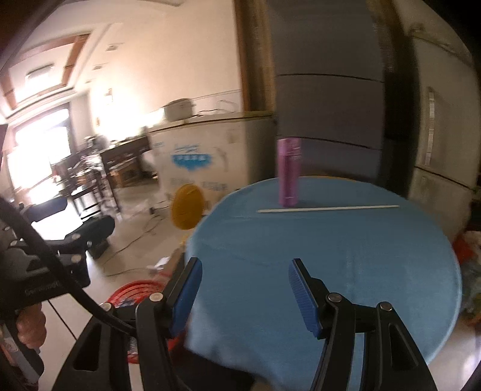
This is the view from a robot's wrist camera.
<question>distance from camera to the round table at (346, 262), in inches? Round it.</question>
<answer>14in</answer>
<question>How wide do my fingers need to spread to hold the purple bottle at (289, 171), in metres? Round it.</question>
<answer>0.07m</answer>
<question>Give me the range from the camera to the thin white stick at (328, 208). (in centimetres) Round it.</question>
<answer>56cm</answer>
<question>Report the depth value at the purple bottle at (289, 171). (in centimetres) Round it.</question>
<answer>52cm</answer>
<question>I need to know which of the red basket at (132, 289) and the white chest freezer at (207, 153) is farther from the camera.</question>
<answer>the white chest freezer</answer>
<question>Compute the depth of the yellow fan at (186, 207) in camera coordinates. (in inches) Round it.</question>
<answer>49in</answer>
